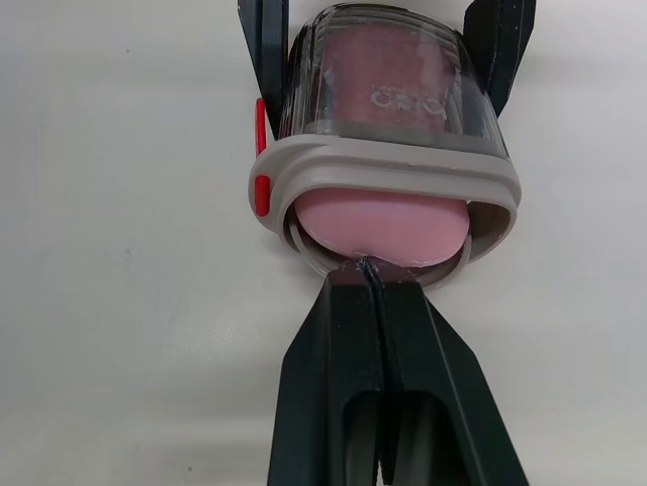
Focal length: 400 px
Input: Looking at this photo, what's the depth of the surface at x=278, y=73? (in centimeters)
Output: 11.7
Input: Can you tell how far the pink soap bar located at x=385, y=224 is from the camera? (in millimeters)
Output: 101
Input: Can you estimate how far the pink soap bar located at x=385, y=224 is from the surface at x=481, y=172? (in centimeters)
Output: 2.8
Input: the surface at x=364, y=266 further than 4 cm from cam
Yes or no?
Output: yes
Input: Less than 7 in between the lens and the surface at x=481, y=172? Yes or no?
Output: yes
